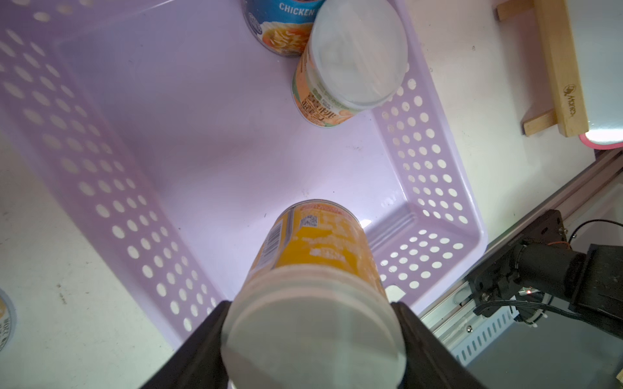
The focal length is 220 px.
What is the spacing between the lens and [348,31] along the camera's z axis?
148mm

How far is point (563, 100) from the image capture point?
278 millimetres

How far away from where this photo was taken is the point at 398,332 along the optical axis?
0.066 metres

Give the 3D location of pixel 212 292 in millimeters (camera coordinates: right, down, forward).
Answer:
(-95, 91, 208)

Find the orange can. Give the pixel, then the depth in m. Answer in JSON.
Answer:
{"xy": [316, 269], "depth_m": 0.065}

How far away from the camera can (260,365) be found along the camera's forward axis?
0.203 feet

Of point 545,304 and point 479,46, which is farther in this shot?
point 545,304

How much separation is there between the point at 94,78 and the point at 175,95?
0.194ft

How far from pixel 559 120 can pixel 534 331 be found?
32.0cm

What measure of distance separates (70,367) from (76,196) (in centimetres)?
17.5

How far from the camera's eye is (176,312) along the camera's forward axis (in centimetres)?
14.9

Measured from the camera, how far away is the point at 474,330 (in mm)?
322

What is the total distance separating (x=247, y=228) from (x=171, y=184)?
0.079m

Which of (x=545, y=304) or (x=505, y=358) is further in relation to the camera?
(x=505, y=358)

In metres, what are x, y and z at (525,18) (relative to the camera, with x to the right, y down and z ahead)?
(0.302, -0.228, 0.307)

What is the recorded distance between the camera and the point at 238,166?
215 mm

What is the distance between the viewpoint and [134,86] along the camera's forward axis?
187mm

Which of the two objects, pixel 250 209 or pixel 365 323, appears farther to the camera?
pixel 250 209
